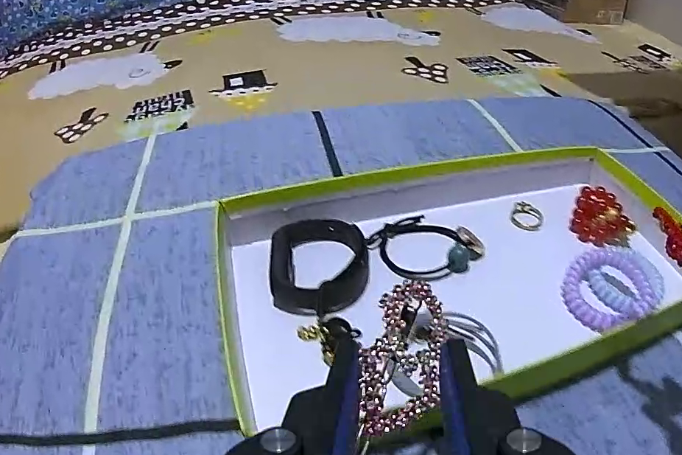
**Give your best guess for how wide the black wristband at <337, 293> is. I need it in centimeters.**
5.1 cm

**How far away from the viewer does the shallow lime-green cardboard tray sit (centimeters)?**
18.1 cm

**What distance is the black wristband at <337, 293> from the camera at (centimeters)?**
22.0 cm

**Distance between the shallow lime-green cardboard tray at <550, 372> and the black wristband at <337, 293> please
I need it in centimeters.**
10.7 cm

